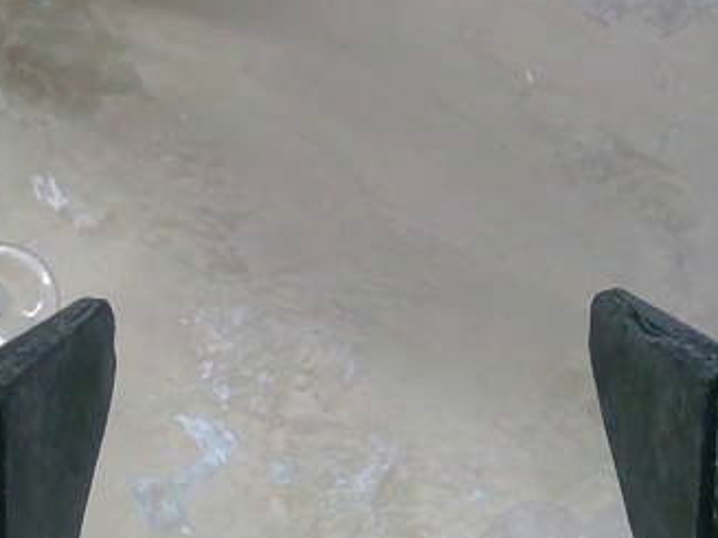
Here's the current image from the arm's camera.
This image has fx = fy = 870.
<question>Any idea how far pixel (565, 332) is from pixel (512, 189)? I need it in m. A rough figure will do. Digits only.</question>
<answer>0.09</answer>
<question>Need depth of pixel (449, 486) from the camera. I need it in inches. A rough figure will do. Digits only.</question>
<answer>17</answer>
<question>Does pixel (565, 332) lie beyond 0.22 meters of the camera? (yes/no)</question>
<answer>Yes</answer>
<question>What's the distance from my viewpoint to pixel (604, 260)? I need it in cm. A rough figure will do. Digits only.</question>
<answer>48</answer>
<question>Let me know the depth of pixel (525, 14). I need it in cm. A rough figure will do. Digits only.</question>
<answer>53</answer>
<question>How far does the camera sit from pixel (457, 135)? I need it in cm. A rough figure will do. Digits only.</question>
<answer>50</answer>
